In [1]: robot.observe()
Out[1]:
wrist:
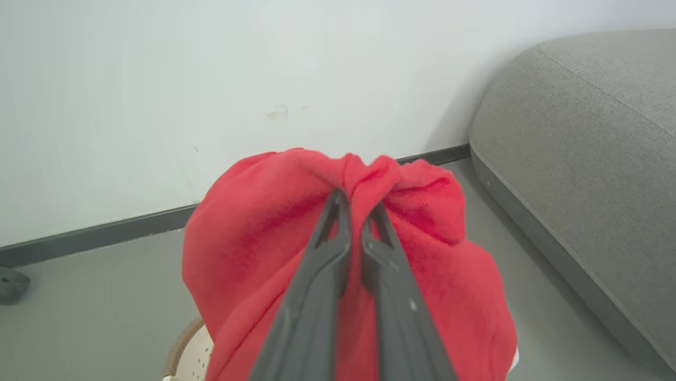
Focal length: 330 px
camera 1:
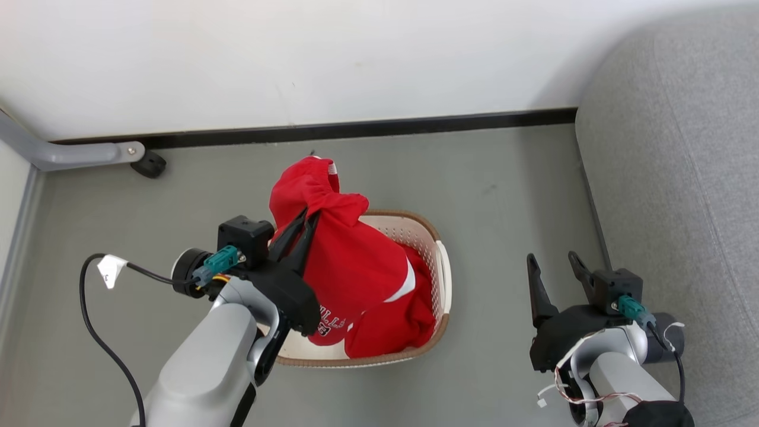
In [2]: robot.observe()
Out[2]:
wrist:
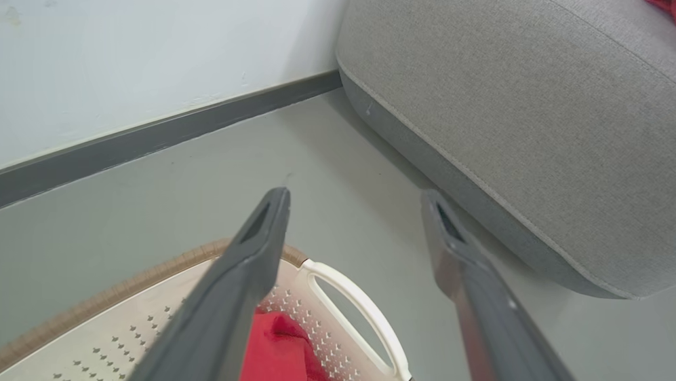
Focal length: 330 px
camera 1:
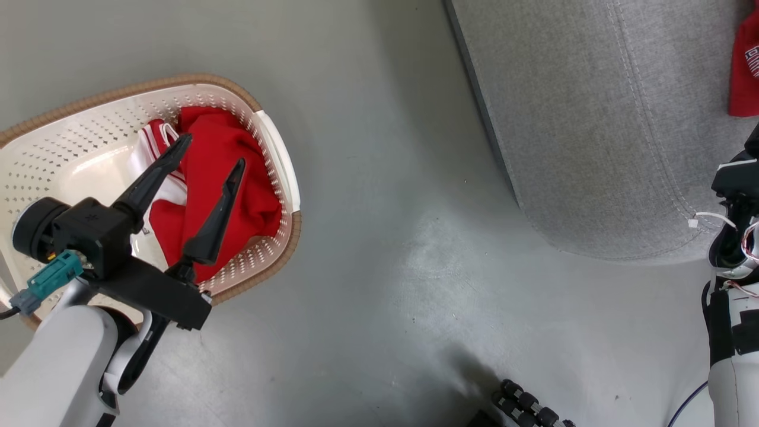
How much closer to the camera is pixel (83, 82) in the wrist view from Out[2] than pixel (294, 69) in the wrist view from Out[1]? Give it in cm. 13.1 centimetres
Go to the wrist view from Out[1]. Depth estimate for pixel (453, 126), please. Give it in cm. 68.2 centimetres
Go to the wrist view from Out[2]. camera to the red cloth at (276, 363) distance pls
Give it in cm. 24.3 centimetres
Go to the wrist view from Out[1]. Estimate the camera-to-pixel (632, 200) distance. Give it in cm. 39.3 centimetres
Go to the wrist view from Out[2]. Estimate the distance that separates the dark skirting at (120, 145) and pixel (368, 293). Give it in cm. 36.2 centimetres
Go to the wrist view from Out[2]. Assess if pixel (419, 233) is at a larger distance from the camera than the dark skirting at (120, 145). yes
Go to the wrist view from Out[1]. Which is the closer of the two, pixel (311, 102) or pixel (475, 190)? pixel (311, 102)
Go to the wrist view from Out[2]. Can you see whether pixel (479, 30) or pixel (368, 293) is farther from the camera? pixel (368, 293)
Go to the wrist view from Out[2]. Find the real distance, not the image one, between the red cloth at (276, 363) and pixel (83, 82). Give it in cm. 33.5 centimetres
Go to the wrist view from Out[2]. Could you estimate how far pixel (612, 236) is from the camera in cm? 34.2 centimetres
